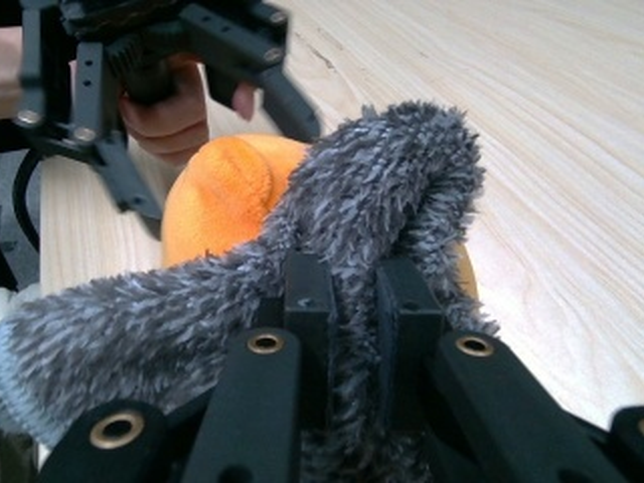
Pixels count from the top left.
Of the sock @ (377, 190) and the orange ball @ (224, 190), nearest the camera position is the sock.
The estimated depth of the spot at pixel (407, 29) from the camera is 443 mm.
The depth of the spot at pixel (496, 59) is 389 mm.
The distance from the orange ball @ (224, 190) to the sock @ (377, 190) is 53 mm.
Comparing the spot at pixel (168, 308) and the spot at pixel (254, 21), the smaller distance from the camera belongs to the spot at pixel (168, 308).
